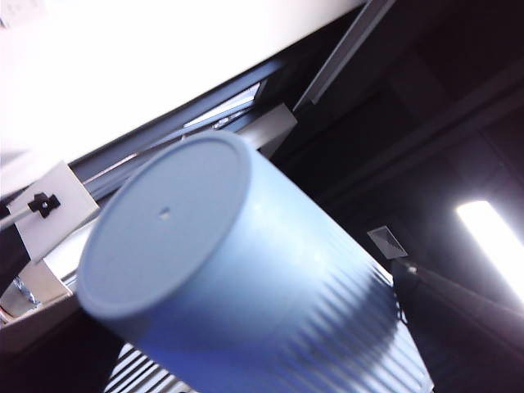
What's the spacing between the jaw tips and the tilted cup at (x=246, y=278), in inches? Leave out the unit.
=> 2.0
